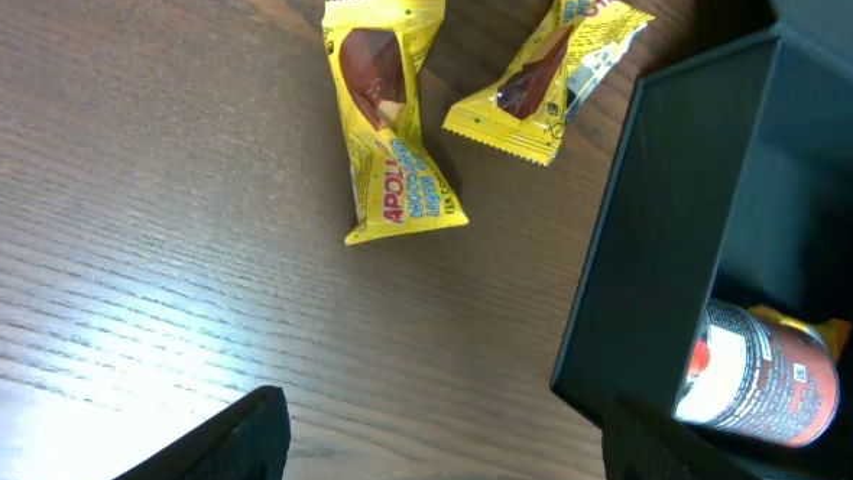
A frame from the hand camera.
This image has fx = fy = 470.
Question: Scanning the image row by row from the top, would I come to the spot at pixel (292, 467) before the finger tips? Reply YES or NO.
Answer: NO

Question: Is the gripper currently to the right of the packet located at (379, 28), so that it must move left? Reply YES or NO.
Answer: YES

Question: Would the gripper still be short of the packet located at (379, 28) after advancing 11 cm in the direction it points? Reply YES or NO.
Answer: YES

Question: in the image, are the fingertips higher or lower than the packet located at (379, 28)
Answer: lower

